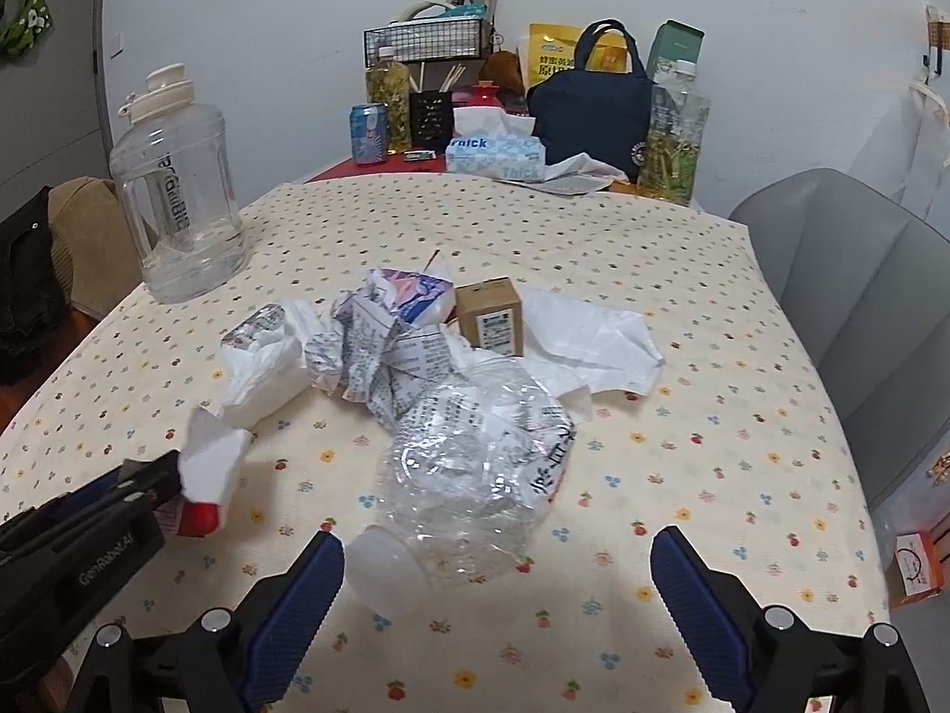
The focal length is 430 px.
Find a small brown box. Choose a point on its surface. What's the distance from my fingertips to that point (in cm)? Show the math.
Where the fingertips would meet: at (499, 530), depth ≈ 12.9 cm
Small brown box: at (488, 312), depth ≈ 21.8 cm
Forward = object depth - fingertip depth = 21.8 - 12.9 = 8.9 cm
Right of the fingertips ≈ -0.5 cm
Down from the fingertips ≈ -8.9 cm
Straight-line distance = sqrt(forward^2 + right^2 + down^2) = sqrt(8.9^2 + (-0.5)^2 + (-8.9)^2) = 12.6 cm
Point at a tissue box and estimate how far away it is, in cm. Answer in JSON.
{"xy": [496, 156], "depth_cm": 50.6}
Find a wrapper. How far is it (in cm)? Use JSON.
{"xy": [215, 455], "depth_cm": 13.9}
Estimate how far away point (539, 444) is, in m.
0.161
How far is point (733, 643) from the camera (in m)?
0.064
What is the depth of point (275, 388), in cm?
19.7
